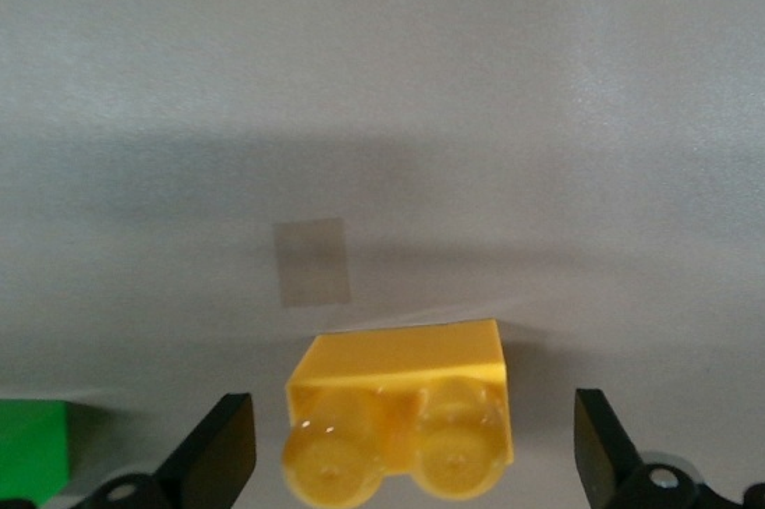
How far should you strafe to line up with the yellow block at (401, 416)? (Unit: millimeters)
Left 4 mm.
How far should you strafe to line up with the green brick at (32, 449)? (Unit: millimeters)
Left 125 mm.
Give me the depth of the green brick at (32, 449). (Unit: millimeters)
175 mm.
Work out whether, in its camera frame, the gripper shifts up or down to point straight at the green brick at (32, 449).
Down.
